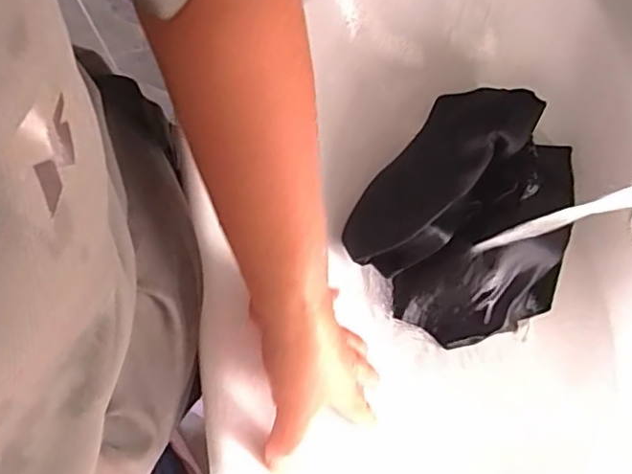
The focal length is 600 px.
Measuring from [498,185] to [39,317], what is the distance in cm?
38.2

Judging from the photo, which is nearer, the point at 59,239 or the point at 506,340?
the point at 59,239

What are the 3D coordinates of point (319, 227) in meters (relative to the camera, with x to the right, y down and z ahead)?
(0.002, -0.005, 0.317)

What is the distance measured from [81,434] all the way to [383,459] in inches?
12.01

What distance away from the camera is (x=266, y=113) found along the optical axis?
11.63 inches

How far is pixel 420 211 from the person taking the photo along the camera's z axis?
466 mm

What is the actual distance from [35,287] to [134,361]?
0.154 metres

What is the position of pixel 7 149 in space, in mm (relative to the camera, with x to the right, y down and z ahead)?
(-76, -22, 147)

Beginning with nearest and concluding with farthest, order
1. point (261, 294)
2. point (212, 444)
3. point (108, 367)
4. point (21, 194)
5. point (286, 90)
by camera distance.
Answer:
point (21, 194) → point (108, 367) → point (286, 90) → point (261, 294) → point (212, 444)

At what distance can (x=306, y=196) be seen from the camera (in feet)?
1.009

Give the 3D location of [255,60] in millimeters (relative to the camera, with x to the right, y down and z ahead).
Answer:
(-29, -85, 288)

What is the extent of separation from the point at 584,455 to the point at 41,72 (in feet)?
1.560

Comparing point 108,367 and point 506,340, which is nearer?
point 108,367

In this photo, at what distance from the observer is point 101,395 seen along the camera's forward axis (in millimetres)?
231

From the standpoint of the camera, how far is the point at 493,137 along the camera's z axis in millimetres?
457

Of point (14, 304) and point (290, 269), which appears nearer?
point (14, 304)

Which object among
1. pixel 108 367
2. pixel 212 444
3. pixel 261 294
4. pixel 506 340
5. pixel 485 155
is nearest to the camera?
pixel 108 367

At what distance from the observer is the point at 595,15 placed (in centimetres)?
49.3

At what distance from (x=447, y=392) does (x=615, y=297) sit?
159 millimetres

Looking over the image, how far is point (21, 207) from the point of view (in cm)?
15.4

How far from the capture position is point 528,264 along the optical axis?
478 mm

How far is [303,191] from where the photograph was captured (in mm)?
306

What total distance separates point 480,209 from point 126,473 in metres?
0.327
